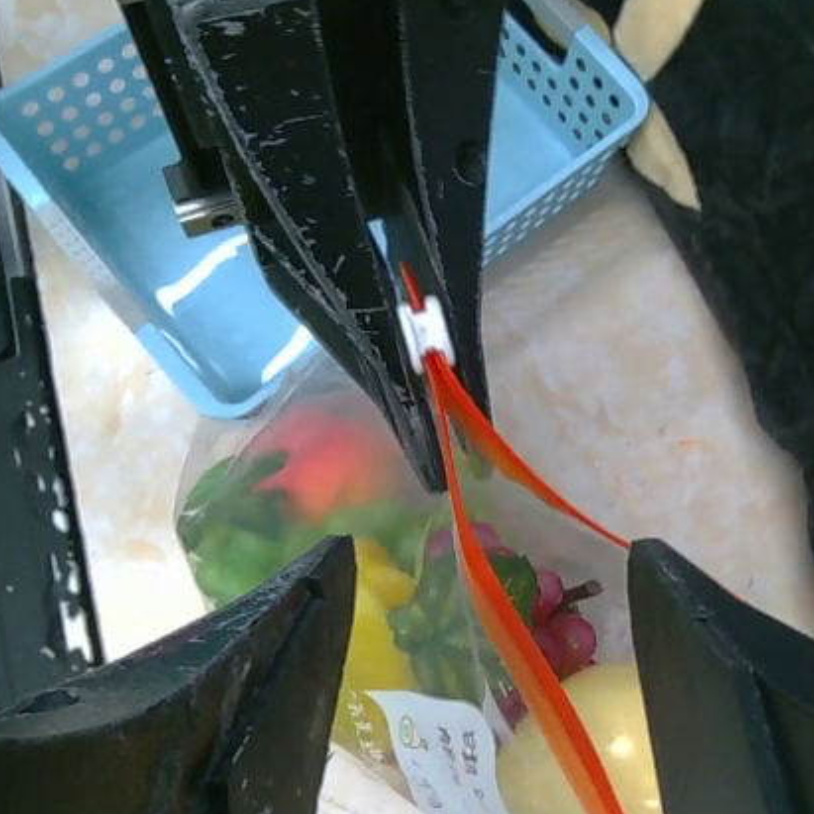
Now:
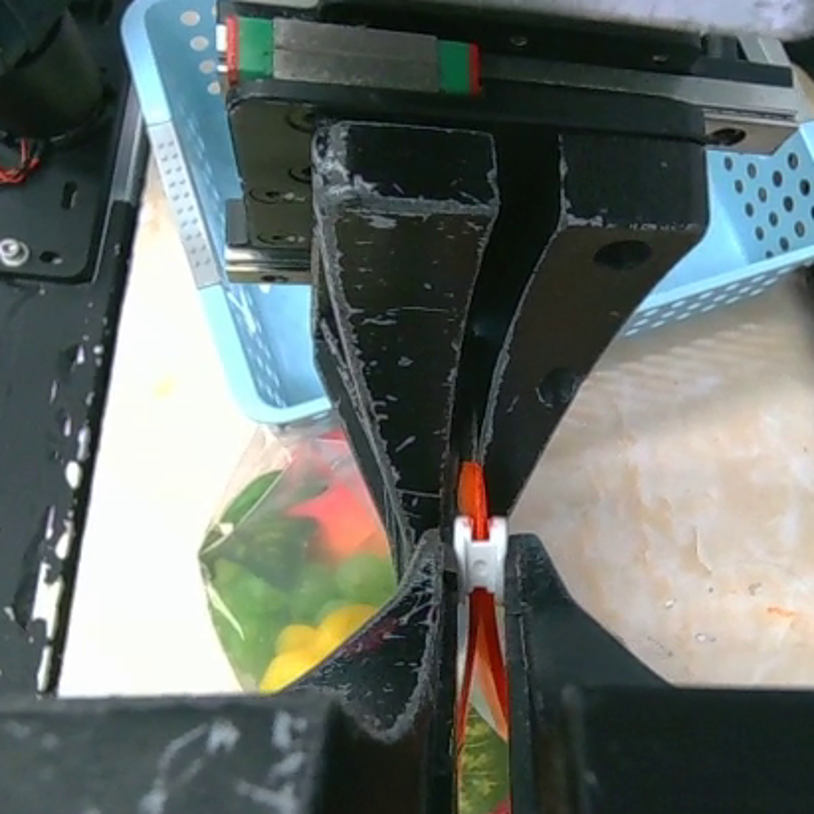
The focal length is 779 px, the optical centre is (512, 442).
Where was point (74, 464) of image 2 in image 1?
[58, 512]
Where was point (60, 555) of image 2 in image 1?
[74, 591]
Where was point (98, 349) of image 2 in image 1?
[43, 409]
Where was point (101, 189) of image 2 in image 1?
out of view
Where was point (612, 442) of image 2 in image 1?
[510, 349]
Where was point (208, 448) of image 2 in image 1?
[170, 462]
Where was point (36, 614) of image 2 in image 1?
[71, 646]
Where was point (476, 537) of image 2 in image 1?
moved
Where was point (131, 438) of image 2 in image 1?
[100, 475]
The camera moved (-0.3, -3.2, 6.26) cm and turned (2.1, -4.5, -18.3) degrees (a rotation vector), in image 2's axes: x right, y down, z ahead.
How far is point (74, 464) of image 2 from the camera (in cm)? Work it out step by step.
Same point in image 1: (58, 512)
Lens distortion: small
Without the rotation = (58, 512) rotated by (-2.1, 4.5, 18.3) degrees = (132, 406)
Shift in x = 132 − 74 = 58 px
Pixels from centre = 132 − 512 = -380 px
Depth = (focal length × move right − pixels from centre × move ahead) / shift = (779 × (-0.3) − (-380) × 6.26) / 58 = (-233.7 − (-2378.8)) / 58 = 2145.1 / 58 = 37.0 cm
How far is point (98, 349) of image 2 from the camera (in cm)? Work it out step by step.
Same point in image 1: (43, 409)
Lens distortion: small
Without the rotation = (43, 409) rotated by (-2.1, 4.5, 18.3) degrees = (151, 308)
Shift in x = 151 − 98 = 53 px
Pixels from centre = 151 − 512 = -361 px
Depth = (focal length × move right − pixels from centre × move ahead) / shift = (779 × (-0.3) − (-361) × 6.26) / 53 = (-233.7 − (-2259.86)) / 53 = 2026.16 / 53 = 38.2 cm
